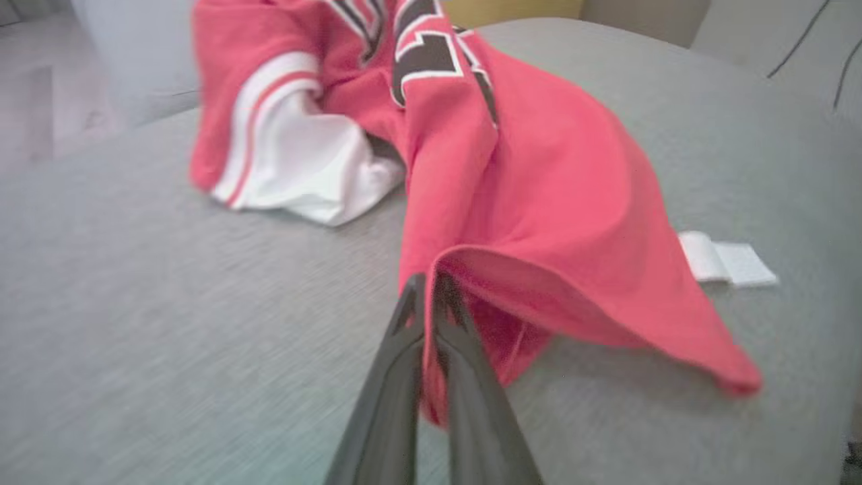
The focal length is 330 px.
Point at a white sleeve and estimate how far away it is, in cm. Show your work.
Pixel: (304, 169)
Edges: (238, 96), (343, 223)
Size in the image = sqrt((343 - 238)^2 + (223 - 96)^2) = 165 px
Actual size: about 8.3 cm
Distance from the camera = focal length * actual size / size in the image = 330 * 8.3 / 165 = 16.6 cm
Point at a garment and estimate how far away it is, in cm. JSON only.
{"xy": [537, 219], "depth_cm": 14.6}
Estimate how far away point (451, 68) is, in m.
0.142
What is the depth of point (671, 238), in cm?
17.0
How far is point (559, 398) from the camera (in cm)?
12.9
